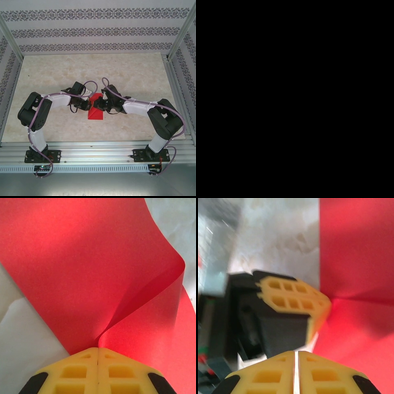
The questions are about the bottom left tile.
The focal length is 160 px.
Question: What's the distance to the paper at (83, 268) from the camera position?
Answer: 8.9 cm

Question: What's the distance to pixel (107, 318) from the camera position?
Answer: 9.6 cm

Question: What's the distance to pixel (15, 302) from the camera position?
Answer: 7.8 cm

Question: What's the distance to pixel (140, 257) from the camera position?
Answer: 10.5 cm

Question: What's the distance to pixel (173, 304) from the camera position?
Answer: 11.8 cm

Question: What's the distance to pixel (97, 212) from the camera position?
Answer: 9.0 cm

